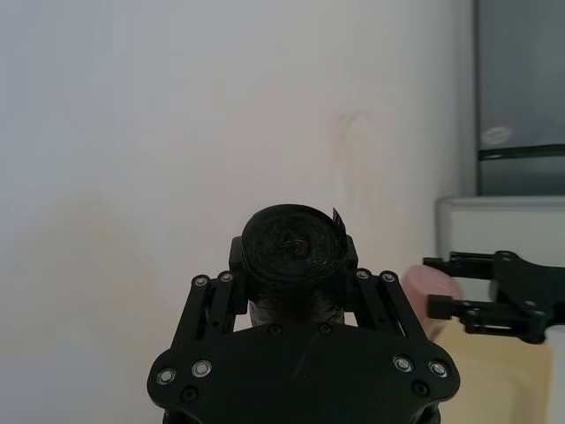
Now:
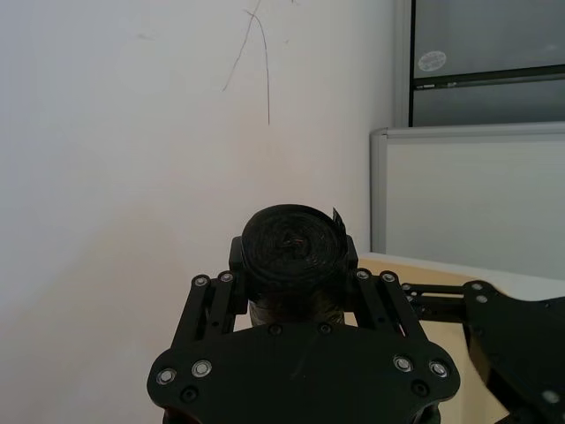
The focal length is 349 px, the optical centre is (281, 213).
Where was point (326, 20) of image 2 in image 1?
[390, 127]
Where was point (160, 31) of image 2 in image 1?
[281, 173]
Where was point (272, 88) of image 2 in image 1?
[348, 188]
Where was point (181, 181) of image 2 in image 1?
hidden
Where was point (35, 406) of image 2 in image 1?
hidden
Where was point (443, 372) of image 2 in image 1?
on the gripper
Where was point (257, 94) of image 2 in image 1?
[337, 195]
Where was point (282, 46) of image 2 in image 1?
[356, 157]
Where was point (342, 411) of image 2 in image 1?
on the gripper
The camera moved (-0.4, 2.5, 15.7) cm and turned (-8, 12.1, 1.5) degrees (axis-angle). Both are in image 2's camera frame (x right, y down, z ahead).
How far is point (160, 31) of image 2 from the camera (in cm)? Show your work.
Match in image 1: (281, 173)
Lens distortion: small
Without the rotation = (281, 173) rotated by (8, -12.1, -1.5) degrees = (203, 122)
Shift in y = 122 − 31 = 91 px
Pixels from centre = 122 − 213 = -91 px
Depth = (focal length × move down − pixels from centre × move ahead) ÷ shift = (349 × 2.5 − (-91) × 15.7) ÷ 91 = (872.5 − (-1428.7)) ÷ 91 = 2301.2 ÷ 91 = 25.3 cm
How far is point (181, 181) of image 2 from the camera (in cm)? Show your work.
Match in image 1: hidden, so can't triangulate
Estimated depth ≈ 28.3 cm
